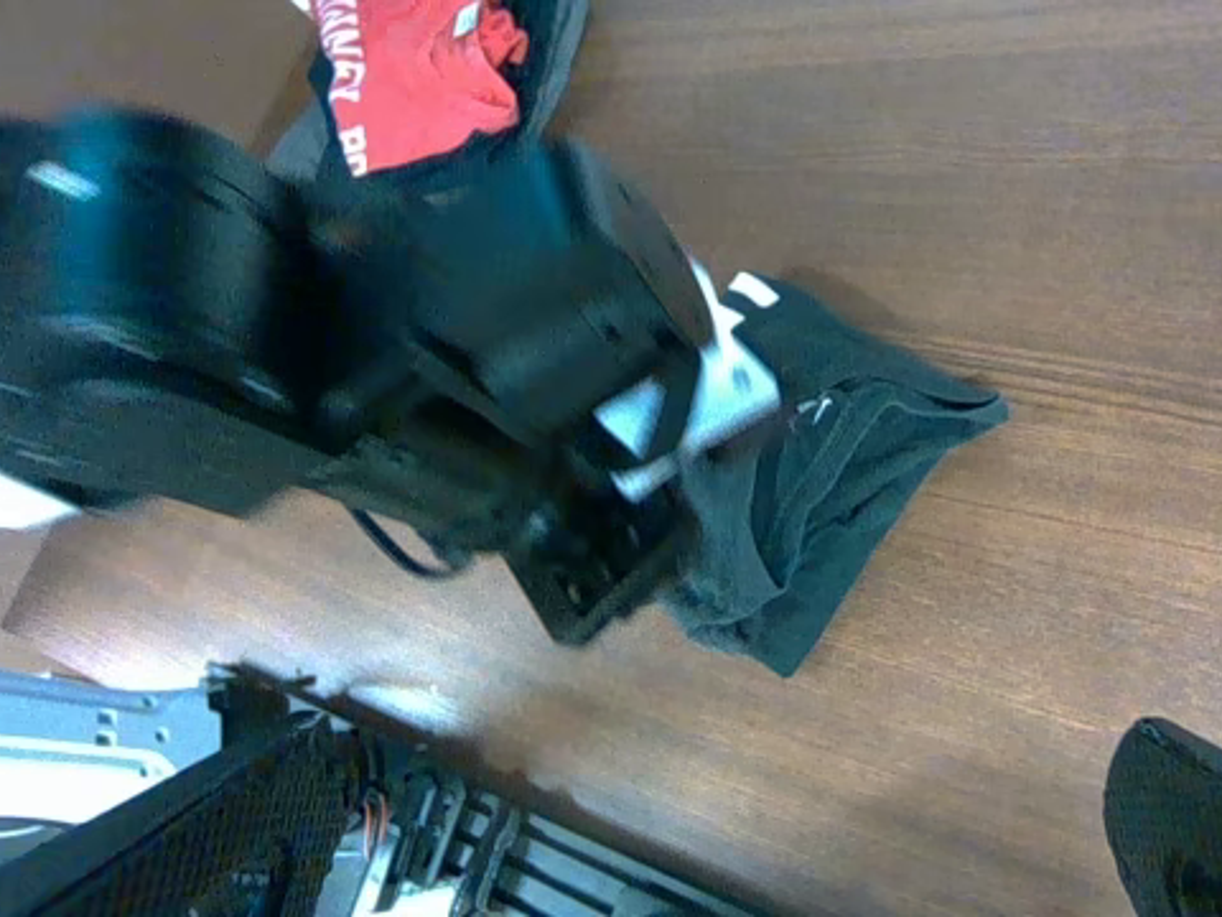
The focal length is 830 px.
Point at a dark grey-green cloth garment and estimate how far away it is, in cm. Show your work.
Position in the image: (798, 505)
Edge pixels: (714, 645), (875, 339)
Apparent size = sqrt((875 - 714)^2 + (645 - 339)^2) = 346 px
Actual size: about 21.6 cm
Depth = focal length * actual size / apparent size = 830 * 21.6 / 346 = 51.8 cm
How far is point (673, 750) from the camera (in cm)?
51.2
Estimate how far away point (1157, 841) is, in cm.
8.6
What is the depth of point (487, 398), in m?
0.22
